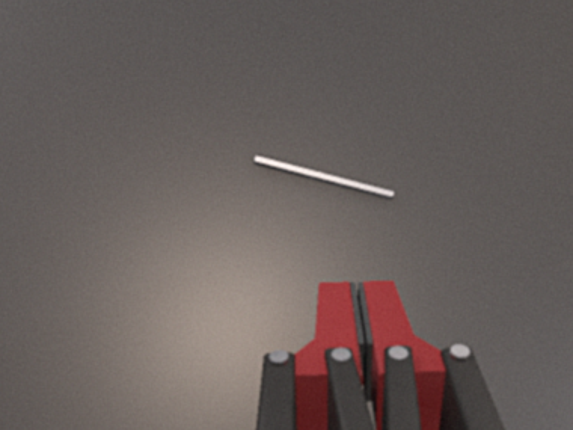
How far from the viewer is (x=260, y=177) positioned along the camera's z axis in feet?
0.817

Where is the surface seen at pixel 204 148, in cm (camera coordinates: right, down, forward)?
(-3.2, -2.6, 24.9)

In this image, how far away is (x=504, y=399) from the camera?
23.9 cm

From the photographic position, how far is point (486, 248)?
253 mm

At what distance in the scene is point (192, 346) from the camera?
0.230m

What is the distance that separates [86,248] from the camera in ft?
0.769

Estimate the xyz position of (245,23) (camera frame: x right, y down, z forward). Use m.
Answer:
(-0.017, -0.079, 0.265)

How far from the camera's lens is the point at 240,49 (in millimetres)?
262

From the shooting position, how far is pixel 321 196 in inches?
9.85

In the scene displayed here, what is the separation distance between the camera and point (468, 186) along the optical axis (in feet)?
0.850

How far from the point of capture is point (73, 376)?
223 millimetres

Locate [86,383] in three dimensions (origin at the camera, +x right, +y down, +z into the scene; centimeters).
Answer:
(-6.9, 5.8, 22.3)
